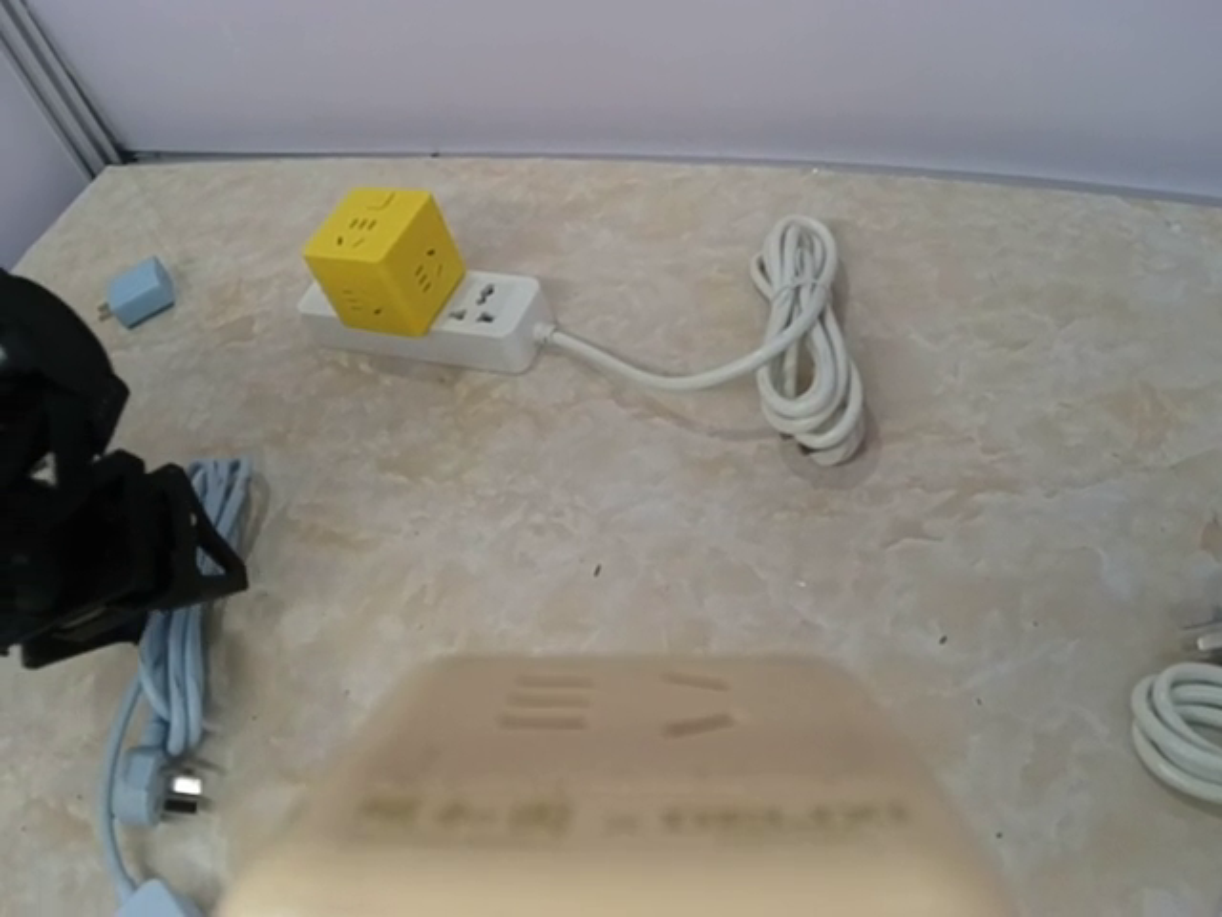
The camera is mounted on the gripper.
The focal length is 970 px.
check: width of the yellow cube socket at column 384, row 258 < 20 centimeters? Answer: yes
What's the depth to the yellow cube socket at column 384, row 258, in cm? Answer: The yellow cube socket at column 384, row 258 sits about 49.7 centimeters away.
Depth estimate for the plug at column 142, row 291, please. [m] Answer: 0.663 meters.
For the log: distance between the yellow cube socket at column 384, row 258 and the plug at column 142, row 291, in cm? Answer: Around 27.6 centimeters, point to point.
